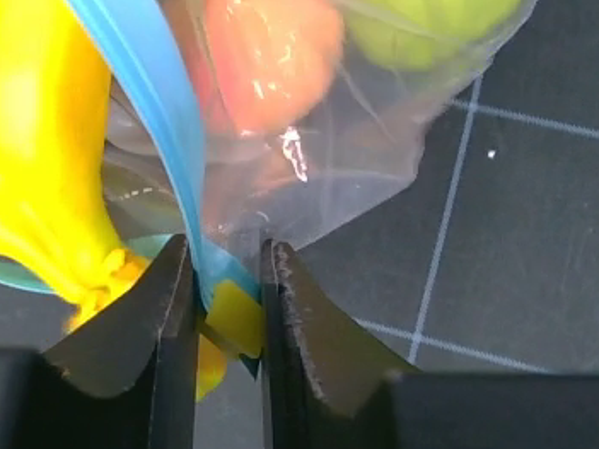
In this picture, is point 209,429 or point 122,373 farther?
point 209,429

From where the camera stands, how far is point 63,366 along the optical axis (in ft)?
0.245

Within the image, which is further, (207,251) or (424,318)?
(424,318)

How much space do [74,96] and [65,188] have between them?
0.86 inches

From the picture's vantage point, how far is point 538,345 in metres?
0.308

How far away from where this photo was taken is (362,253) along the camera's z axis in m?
0.313

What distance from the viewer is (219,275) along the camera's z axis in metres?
0.129

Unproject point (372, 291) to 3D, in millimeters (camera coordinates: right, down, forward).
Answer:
(33, 30, 312)

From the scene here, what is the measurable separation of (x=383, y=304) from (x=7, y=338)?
18.2cm

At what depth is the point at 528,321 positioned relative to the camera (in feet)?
1.012

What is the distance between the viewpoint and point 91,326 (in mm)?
90

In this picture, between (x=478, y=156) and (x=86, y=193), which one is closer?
(x=86, y=193)

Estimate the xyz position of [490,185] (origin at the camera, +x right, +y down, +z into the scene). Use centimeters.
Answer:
(8.6, -1.8, 31.0)

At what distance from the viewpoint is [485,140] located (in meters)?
0.310

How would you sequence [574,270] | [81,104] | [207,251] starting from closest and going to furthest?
[207,251] → [81,104] → [574,270]

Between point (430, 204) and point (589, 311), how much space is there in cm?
8.2

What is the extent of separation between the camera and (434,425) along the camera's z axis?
0.034 m

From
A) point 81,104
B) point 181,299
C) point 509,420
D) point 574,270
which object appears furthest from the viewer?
point 574,270

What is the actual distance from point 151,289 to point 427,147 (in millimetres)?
226

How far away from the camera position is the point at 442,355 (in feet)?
1.018

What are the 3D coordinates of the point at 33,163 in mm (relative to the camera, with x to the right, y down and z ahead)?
(-62, -14, 150)

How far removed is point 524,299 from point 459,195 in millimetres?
54

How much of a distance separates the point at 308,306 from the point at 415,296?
0.215m
